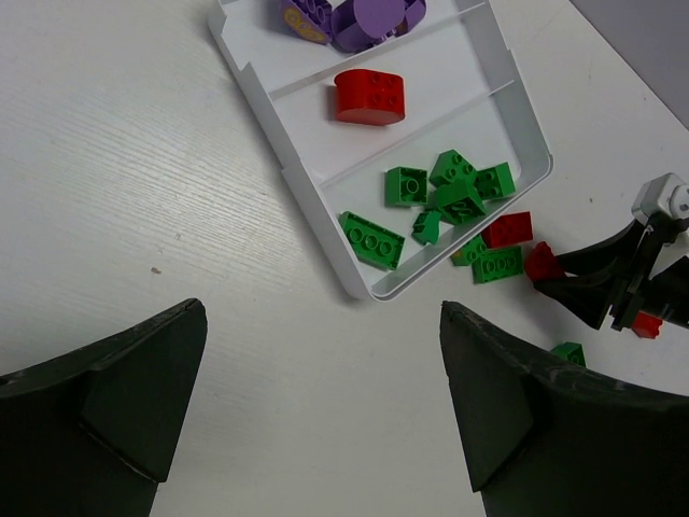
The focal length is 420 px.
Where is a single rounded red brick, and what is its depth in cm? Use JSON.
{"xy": [371, 96], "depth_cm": 33.8}
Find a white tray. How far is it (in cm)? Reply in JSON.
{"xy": [253, 91], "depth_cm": 31.6}
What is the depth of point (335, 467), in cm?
37.1
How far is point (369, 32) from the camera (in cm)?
34.2
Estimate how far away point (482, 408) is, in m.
0.105
